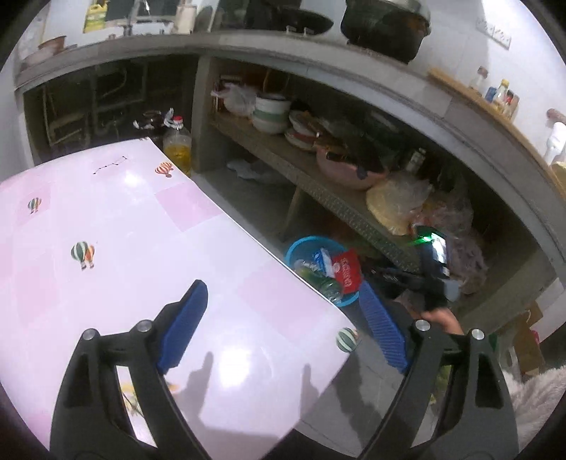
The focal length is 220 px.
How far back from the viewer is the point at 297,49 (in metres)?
0.427

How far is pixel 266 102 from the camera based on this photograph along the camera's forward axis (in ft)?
2.501

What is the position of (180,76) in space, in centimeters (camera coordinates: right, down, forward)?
(-70.4, -101.1, 109.5)

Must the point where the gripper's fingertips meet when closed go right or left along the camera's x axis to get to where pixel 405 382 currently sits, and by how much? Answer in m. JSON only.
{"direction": "right", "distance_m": 0.037}

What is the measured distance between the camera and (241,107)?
89.2 centimetres

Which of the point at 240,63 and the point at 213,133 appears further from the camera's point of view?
the point at 213,133

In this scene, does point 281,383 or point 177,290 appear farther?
point 177,290

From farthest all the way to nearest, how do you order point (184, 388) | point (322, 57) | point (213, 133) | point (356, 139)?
point (213, 133) → point (356, 139) → point (322, 57) → point (184, 388)

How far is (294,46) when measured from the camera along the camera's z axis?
425mm

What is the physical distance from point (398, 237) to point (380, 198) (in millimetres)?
131

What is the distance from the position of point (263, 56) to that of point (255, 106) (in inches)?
11.12

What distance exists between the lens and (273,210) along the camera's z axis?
109.3 cm

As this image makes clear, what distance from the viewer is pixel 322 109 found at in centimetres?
99.7

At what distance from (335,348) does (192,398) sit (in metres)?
0.158

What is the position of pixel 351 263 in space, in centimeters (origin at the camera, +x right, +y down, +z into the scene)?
(21.0, 11.9, 65.5)

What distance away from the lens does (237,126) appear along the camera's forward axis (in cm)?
85.2

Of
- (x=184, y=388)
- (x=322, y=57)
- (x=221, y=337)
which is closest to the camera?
(x=184, y=388)

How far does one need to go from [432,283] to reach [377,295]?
0.243 meters

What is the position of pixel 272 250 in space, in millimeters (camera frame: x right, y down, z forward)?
(-48, 105, 910)

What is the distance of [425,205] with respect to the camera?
1.754 feet

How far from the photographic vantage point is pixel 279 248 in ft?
3.054

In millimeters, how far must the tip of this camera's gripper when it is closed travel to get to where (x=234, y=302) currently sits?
115

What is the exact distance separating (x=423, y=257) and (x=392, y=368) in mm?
628

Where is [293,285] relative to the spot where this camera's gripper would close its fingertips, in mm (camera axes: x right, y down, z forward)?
(11, 37, 127)

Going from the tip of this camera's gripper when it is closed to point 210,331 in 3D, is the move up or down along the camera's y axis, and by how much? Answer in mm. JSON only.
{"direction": "down", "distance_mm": 71}

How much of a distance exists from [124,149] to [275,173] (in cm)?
90.5

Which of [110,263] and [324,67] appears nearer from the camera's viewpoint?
[110,263]
